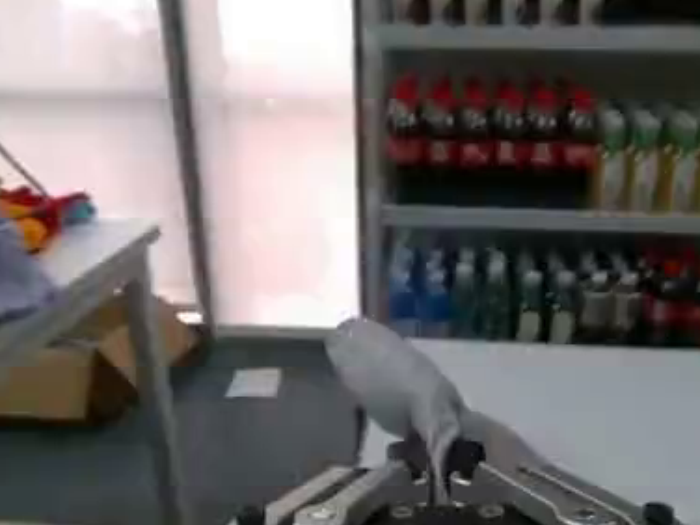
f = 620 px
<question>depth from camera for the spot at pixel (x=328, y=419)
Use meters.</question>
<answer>1.785 m</answer>
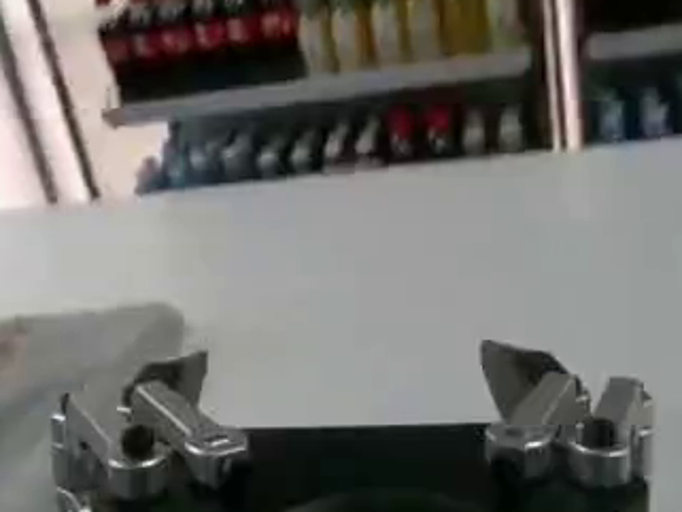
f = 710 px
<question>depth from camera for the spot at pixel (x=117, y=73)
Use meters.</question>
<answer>1.488 m</answer>
